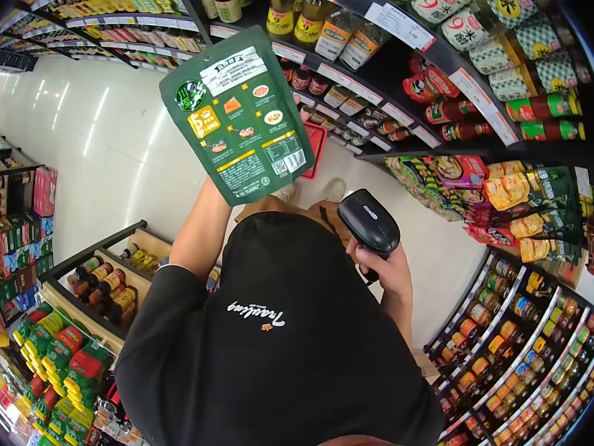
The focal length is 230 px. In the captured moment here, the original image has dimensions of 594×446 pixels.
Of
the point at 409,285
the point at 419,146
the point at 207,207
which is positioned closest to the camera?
the point at 409,285

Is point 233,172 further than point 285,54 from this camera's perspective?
No

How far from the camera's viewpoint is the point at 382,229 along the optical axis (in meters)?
0.301

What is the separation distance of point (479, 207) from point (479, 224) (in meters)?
0.071

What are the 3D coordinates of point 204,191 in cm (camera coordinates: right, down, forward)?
(-16.0, -5.6, 37.6)

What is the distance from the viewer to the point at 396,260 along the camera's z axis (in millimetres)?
330

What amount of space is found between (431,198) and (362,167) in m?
0.528

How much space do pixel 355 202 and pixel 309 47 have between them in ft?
1.441

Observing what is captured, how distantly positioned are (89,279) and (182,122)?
2.662ft

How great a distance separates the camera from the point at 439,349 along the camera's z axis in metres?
1.506

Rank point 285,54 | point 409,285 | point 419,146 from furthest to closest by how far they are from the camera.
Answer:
point 419,146, point 285,54, point 409,285

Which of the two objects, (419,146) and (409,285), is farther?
(419,146)

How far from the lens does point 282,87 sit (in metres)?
0.303

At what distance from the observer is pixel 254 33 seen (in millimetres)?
253

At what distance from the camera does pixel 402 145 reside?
79.6 centimetres

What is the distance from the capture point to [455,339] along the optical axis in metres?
1.426

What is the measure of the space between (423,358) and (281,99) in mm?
1210

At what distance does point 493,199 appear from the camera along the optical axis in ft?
1.317

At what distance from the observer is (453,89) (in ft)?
1.256

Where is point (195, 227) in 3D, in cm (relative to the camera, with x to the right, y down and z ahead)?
(-17.3, 0.7, 36.9)

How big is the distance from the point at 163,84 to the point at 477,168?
2.475 ft

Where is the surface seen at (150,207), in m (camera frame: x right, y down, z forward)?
(-1.117, -0.125, 1.494)

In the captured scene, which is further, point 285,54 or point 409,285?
point 285,54
